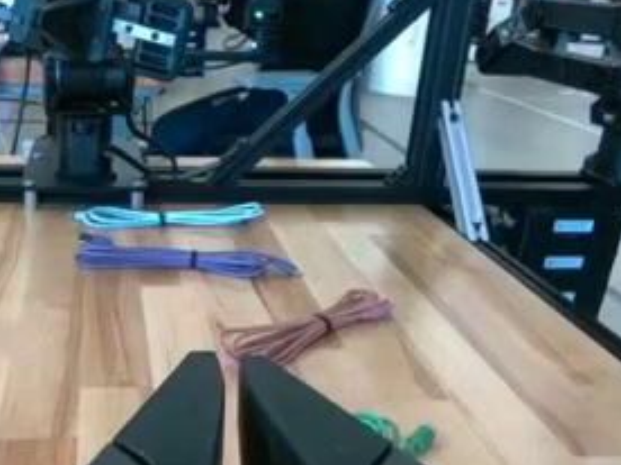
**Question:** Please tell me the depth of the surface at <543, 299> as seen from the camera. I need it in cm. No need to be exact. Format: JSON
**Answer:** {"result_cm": 62}

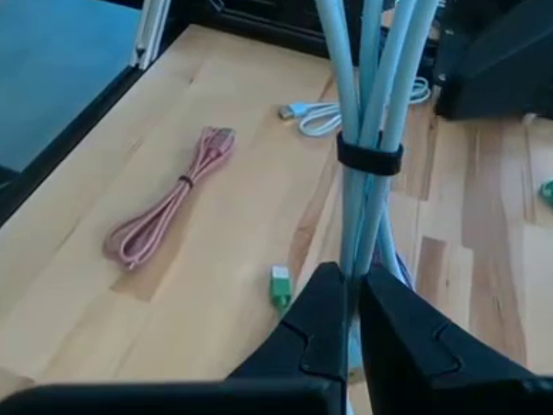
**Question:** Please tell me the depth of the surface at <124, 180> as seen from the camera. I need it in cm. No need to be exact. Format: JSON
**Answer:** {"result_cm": 41}

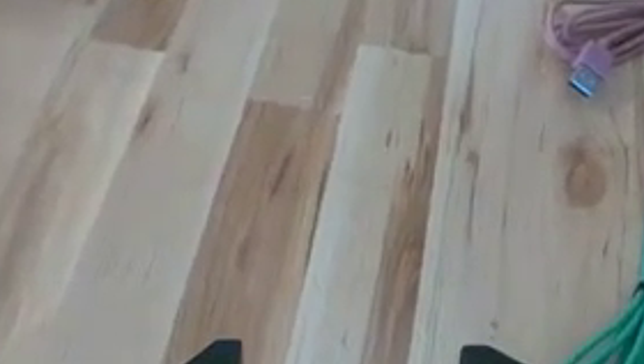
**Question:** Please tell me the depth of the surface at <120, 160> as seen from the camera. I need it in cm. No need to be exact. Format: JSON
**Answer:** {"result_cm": 32}

